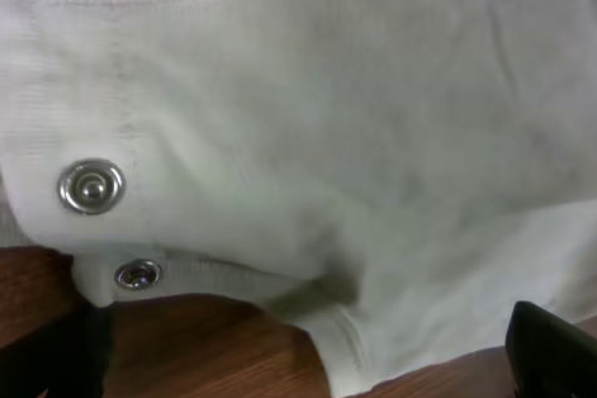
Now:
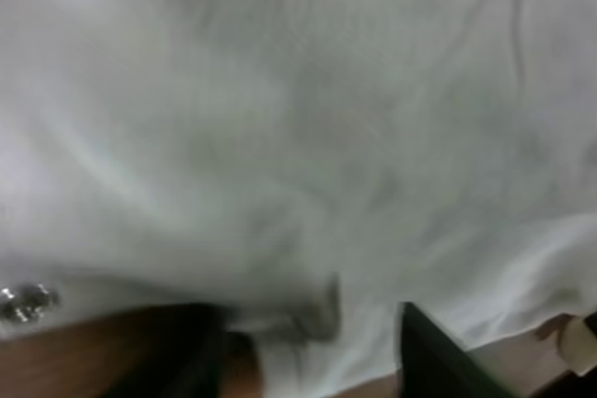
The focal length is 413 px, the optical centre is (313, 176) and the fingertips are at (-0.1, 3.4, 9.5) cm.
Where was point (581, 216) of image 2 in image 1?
out of view
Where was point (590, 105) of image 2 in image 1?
[593, 100]
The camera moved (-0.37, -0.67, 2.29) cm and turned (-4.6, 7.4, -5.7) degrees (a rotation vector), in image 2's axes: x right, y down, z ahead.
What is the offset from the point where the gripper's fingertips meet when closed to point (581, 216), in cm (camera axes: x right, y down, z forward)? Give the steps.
In image 1: out of view, so can't triangulate
Depth by eye ≈ 15.5 cm
Right of the camera = (x - centre x) · depth / focal length = (581 - 313) · 15.5 / 413 = 10.1 cm
Down from the camera = (y - centre y) · depth / focal length = (216 - 176) · 15.5 / 413 = 1.5 cm
Offset = (right, down, depth) - fingertips = (10.1, 1.5, 15.5) - (-0.1, 3.4, 9.5) = (10.2, -1.9, 6.0) cm
If I closed now, would that point be between the fingertips? no
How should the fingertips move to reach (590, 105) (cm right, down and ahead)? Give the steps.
In image 1: (593, 100)
Lens distortion: small
Corrected for the turn = (593, 100) rotated by (4.6, -7.4, 5.7) degrees = (532, 96)
Disparity in x = 532 - 590 = -58 px
Pixels from centre = 532 - 313 = 219 px
Depth = (focal length · move right - pixels from centre · move ahead) / disparity = (413 · (-0.37) - 219 · 2.29) / (-58) = (-152.81 - 501.51) / (-58) = -654.32 / (-58) = 11.3 cm
Right of the camera = (x - centre x) · depth / focal length = (590 - 313) · 11.3 / 413 = 7.6 cm
Down from the camera = (y - centre y) · depth / focal length = (105 - 176) · 11.3 / 413 = -1.9 cm
Offset = (right, down, depth) - fingertips = (7.6, -1.9, 11.3) - (-0.1, 3.4, 9.5) = (7.7, -5.3, 1.8) cm
If I closed now, would that point be between the fingertips? no
